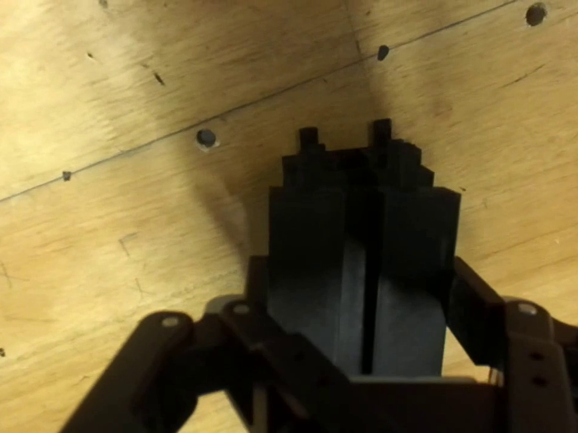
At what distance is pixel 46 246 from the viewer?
22.1cm

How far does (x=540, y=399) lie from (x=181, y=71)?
17.9 cm

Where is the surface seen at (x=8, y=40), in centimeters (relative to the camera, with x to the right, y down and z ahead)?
(-12.0, -7.6, 18.6)

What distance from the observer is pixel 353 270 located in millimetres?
148

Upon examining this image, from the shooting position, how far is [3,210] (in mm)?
213

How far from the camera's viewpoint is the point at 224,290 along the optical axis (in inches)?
9.47

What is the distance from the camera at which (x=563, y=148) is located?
229 millimetres

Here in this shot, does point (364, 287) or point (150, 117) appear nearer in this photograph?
point (364, 287)

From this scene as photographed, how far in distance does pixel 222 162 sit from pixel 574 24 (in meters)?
0.17

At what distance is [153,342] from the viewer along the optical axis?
0.340 feet

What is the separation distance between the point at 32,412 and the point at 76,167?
0.517 ft

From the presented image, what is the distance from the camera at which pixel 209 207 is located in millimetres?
223

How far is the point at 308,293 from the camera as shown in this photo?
5.57 inches

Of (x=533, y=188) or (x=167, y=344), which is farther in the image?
(x=533, y=188)

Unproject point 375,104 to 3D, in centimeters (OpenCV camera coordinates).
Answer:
(4.1, -5.3, 21.2)

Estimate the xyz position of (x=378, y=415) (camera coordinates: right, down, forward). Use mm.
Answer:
(15, 34, 75)

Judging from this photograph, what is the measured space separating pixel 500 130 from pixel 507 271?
0.08 meters

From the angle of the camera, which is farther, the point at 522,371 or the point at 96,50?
the point at 96,50

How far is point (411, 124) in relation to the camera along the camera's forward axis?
0.712 ft

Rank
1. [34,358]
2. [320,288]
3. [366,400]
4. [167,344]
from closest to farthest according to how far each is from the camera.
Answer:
[366,400], [167,344], [320,288], [34,358]

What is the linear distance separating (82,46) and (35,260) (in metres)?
0.11

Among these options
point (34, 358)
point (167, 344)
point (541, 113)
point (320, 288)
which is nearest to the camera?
point (167, 344)

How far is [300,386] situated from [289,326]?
0.193ft
